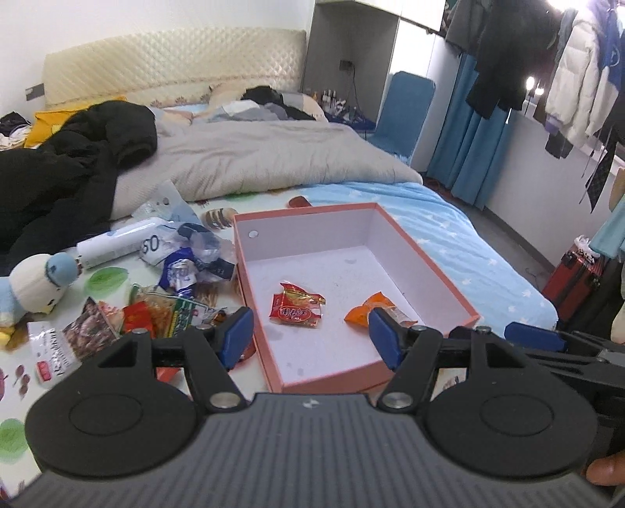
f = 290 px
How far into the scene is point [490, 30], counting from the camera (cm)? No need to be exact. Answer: The depth is 82 cm.
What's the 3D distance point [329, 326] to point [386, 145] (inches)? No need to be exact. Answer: Just about 62 in.
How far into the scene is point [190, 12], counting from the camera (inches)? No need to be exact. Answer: Depth: 51 in.
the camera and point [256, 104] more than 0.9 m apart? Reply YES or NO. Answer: YES
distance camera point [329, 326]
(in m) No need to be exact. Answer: Looks like 0.48 m.
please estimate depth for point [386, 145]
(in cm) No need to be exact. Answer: The depth is 178 cm.
